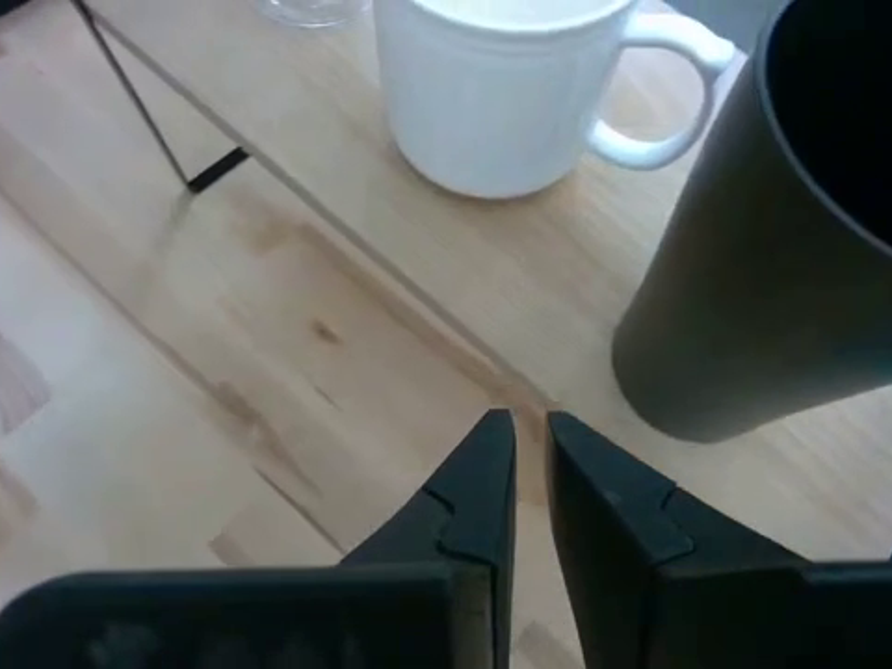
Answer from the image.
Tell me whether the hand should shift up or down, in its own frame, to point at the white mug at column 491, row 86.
Up.
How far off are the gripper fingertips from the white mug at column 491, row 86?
Approximately 11.1 cm.
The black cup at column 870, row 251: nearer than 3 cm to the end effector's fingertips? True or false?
False
